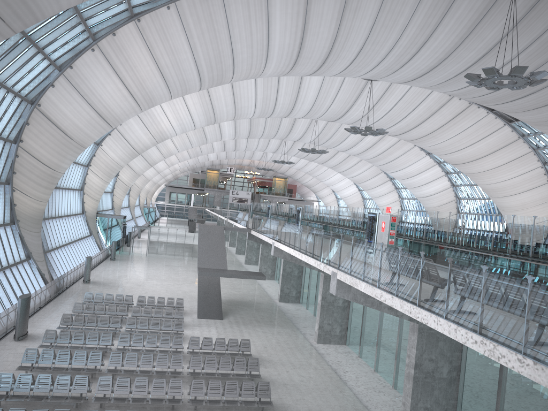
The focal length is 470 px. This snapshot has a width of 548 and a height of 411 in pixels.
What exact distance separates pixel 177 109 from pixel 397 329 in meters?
31.4

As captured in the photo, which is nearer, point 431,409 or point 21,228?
point 431,409

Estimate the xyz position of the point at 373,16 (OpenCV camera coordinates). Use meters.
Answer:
(5.57, -10.62, 26.64)

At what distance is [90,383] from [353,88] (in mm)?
36674

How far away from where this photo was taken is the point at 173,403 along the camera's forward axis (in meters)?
14.4

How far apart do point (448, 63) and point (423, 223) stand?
14.5m

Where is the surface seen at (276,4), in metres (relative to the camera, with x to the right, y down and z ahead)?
(0.13, -10.59, 25.01)

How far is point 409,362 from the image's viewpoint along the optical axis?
48.5 ft

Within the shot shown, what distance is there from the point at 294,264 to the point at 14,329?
1847 centimetres

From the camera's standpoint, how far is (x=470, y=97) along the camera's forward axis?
37.0m

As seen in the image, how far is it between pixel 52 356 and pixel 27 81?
12.8 m

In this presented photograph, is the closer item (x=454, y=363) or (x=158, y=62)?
(x=454, y=363)

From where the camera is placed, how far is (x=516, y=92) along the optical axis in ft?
110

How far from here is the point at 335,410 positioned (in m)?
16.1

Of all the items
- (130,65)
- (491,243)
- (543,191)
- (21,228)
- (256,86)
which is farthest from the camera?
(543,191)

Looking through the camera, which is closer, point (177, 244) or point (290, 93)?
point (290, 93)

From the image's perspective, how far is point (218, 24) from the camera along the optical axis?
82.7 ft

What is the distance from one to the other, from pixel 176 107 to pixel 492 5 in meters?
27.2

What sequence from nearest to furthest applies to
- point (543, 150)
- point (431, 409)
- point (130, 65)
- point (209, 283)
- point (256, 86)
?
point (431, 409) < point (130, 65) < point (209, 283) < point (256, 86) < point (543, 150)

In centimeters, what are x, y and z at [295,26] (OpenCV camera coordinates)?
(122, -1007, 2669)

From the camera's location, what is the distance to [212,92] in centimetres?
4323

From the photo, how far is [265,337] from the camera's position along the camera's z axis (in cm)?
2406

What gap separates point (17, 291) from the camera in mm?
24605
